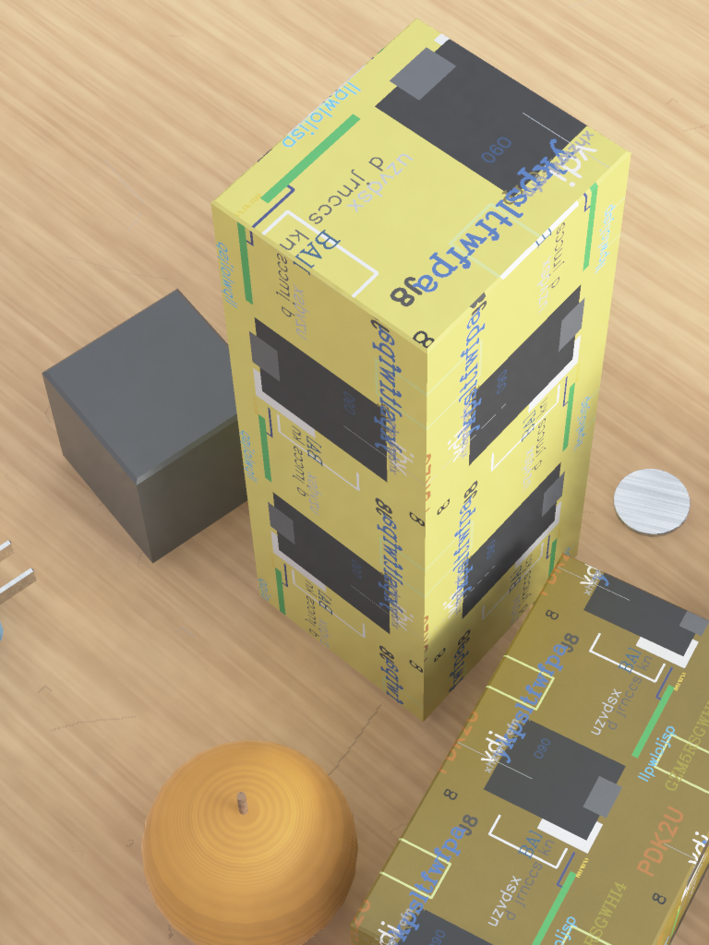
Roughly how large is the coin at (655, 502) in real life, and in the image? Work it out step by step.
Actual size ~ 2.5 cm
Edge pixels: (613, 502), (690, 502)
Size in pixels = 690 - 613 = 77 px
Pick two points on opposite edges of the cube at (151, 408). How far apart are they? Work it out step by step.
Actual size ~ 7.1 cm
Edge pixels: (102, 335), (223, 516)
Size in pixels = sqrt((223 - 102)**2 + (516 - 335)**2) = 218 px
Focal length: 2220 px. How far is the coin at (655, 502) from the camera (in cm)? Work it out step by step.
Distance = focal length * actual size / size in pixels = 2220 * 2.5 / 77 = 72.1 cm
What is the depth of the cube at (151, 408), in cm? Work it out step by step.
Distance = focal length * actual size / size in pixels = 2220 * 7.1 / 218 = 72.3 cm
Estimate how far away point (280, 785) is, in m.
0.613
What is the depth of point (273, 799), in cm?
61.0
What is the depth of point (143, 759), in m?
0.677
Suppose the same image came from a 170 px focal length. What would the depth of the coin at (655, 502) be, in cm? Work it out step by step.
Distance = focal length * actual size / size in pixels = 170 * 2.5 / 77 = 5.5 cm
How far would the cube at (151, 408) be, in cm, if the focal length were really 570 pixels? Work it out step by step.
Distance = focal length * actual size / size in pixels = 570 * 7.1 / 218 = 18.6 cm
